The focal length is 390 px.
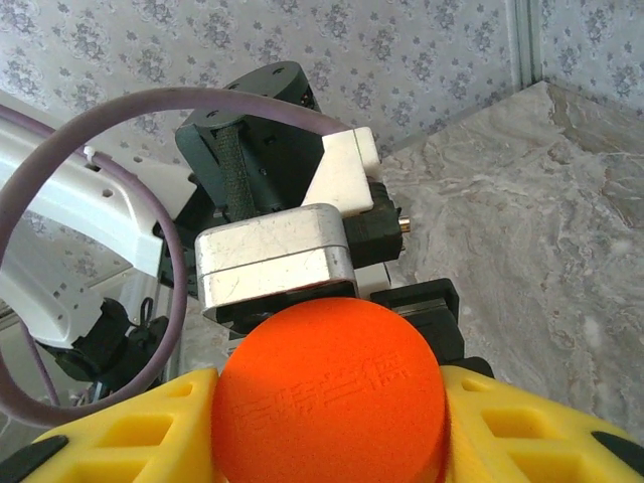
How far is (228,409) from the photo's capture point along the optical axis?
0.080 meters

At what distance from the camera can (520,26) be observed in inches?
26.34

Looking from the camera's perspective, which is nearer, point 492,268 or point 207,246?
point 207,246

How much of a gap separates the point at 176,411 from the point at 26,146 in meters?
0.242

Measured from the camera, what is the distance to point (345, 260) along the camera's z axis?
101 mm

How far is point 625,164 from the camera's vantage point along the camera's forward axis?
483mm

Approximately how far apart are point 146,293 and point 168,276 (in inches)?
19.36

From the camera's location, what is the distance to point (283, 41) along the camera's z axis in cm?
62.0

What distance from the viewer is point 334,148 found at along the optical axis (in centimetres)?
12.4

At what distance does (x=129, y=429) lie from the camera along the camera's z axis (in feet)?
0.235

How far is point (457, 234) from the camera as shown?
509 millimetres

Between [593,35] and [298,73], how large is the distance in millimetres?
602

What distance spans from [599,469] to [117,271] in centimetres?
86.8

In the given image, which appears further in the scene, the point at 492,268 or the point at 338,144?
the point at 492,268

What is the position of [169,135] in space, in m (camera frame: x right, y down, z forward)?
(-0.263, -0.182, 0.668)

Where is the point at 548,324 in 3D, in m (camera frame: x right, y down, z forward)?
(0.221, 0.081, 0.381)

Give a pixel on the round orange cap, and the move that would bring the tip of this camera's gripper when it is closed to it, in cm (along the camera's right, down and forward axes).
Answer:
[327, 393], offset (0.0, -0.5, -1.5)

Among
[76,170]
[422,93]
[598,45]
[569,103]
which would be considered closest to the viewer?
[76,170]
